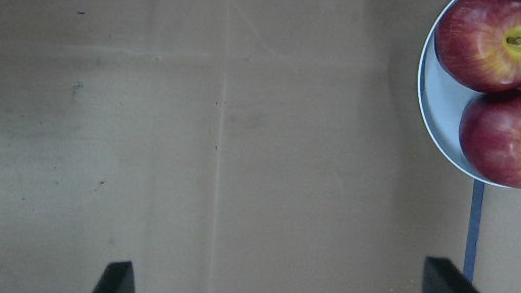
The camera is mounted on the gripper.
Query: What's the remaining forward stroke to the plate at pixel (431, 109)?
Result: 248 mm
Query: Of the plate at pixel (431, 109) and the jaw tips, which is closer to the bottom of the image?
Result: the jaw tips
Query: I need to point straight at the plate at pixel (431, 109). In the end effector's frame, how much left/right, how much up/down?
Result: right 149 mm / up 25 mm
